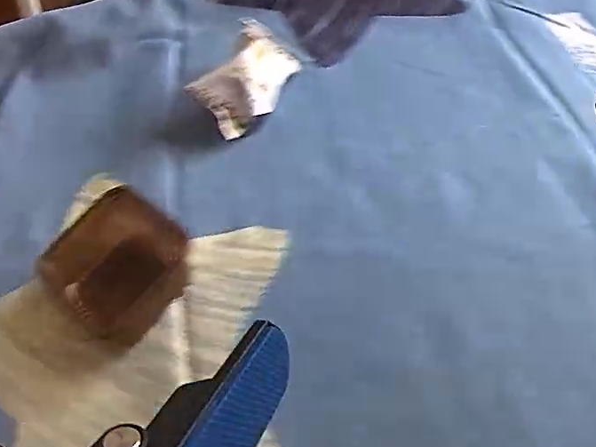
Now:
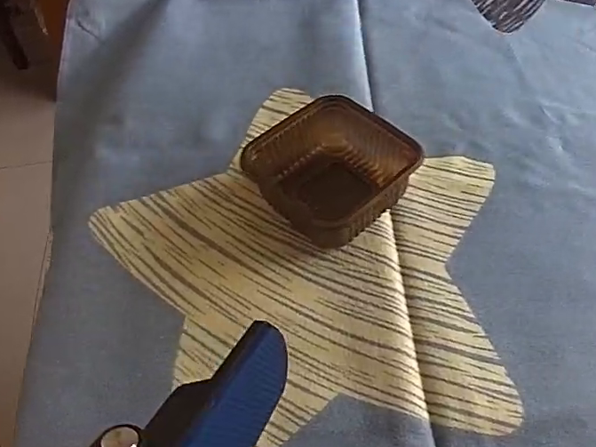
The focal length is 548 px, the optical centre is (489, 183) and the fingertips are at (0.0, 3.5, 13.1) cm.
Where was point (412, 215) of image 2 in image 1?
[201, 302]
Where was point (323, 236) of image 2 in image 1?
[107, 341]
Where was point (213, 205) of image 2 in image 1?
[31, 312]
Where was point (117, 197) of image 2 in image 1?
out of view
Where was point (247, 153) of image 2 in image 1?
[44, 262]
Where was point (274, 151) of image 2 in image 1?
[66, 257]
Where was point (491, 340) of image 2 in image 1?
[274, 431]
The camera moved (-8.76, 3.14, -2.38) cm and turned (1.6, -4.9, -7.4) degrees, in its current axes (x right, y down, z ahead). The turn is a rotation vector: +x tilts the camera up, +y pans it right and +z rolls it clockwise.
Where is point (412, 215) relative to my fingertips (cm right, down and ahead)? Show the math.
Match in image 1: (201, 302)
Lens distortion: too large to triangulate
Depth by eye ≈ 26.7 cm
Right of the camera = (x - centre x) × depth / focal length = (412 - 489) × 26.7 / 548 = -3.8 cm
Down from the camera = (y - centre y) × depth / focal length = (215 - 183) × 26.7 / 548 = 1.6 cm
From the fingertips = (right, down, depth) - fingertips = (-3.8, 1.6, 26.7) - (0.0, 3.5, 13.1) = (-3.8, -1.9, 13.6) cm
Would closing now pinch that exact spot? no
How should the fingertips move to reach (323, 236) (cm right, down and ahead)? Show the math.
Match in image 1: (107, 341)
Lens distortion: too large to triangulate
Depth by eye ≈ 23.0 cm
Right of the camera ≈ -7.2 cm
Down from the camera ≈ 2.3 cm
From the fingertips = (right, down, depth) - fingertips = (-7.2, 2.3, 23.0) - (0.0, 3.5, 13.1) = (-7.2, -1.2, 9.9) cm
Would closing now pinch that exact spot? no
